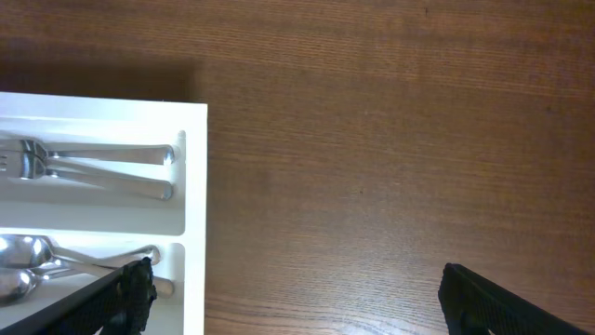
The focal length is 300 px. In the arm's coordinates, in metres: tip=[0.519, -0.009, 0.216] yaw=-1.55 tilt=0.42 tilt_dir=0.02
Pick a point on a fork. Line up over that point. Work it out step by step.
Fork: at (21, 164)
Going straight down, the gripper lands at: (295, 199)
Gap right in the picture ~ -0.271 m
Gap up in the picture ~ 0.036 m
Picture right, in the arm's axes = (cos(yaw), sin(yaw)) = (cos(-1.55), sin(-1.55)) = (0.021, -1.000)
Picture up, in the arm's axes = (-sin(yaw), cos(yaw)) = (1.000, 0.021)
Move = gap right * picture right + gap up * picture up = -0.271 * (0.021, -1.000) + 0.036 * (1.000, 0.021) = (0.030, 0.272) m
Target = tip + move = (0.519, -0.009) + (0.030, 0.272) = (0.549, 0.263) m
Length of the move = sqrt(0.030**2 + 0.272**2) = 0.274 m
Lined up already (within 0.02 m)? 0.274 >= 0.02, so no
